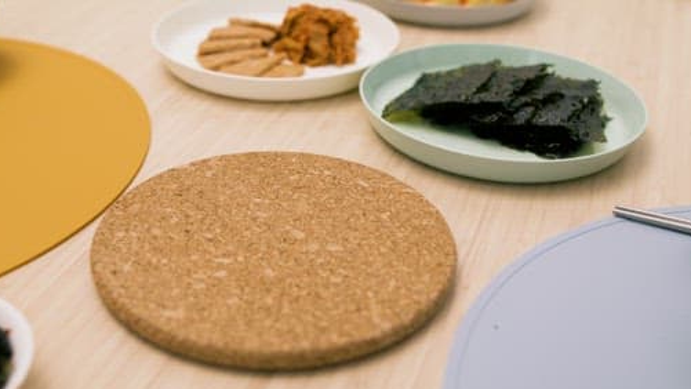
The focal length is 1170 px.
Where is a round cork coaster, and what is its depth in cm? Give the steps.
Position in the image: (273, 260)
Edges: (91, 260), (455, 260)
Span in pixels = 455 − 91 = 364 px
Real span ≈ 19.6 cm
Depth = focal length × real span / span in pixels = 1170 × 19.6 / 364 = 63.0 cm
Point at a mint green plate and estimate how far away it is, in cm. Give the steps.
Position in the image: (484, 149)
Edges: (360, 97), (642, 133)
Span in pixels = √((642 − 360)² + (133 − 97)²) = 284 px
Real span ≈ 18.2 cm
Depth = focal length × real span / span in pixels = 1170 × 18.2 / 284 = 75.0 cm
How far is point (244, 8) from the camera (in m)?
0.945
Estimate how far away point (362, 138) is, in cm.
76.7
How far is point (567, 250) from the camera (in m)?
0.659
